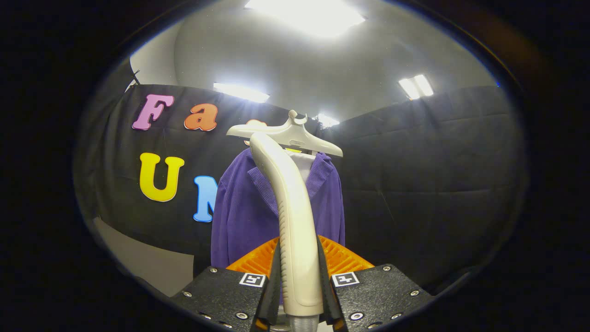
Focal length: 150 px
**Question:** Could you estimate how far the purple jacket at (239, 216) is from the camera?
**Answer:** 30.5 cm.

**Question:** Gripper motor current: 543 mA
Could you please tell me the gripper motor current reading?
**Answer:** The gripper motor current reading is 543 mA.

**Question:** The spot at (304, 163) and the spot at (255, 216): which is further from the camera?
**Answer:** The spot at (304, 163).

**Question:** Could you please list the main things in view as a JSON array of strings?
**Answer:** ["purple garment", "white hanger", "pale curved handle-like object", "colourful letters", "black backdrop", "ceiling lights", "gripper with orange parts", "black-and-white square markers"]

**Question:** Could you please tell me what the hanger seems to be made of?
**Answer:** The hanger seems to be made of plastic.

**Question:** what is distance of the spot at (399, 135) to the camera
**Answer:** 68.2 cm.

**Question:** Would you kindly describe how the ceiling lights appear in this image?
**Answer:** The ceiling lights appear very bright and overexposed, with a glow around them.

